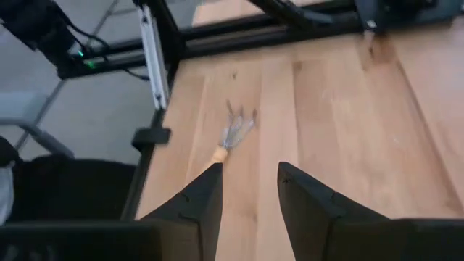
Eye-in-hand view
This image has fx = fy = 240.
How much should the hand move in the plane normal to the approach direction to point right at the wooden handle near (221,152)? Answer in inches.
You'd move 0.9 in left and 2.8 in down.
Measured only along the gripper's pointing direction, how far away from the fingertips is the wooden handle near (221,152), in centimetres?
I'd say 17.1 cm.
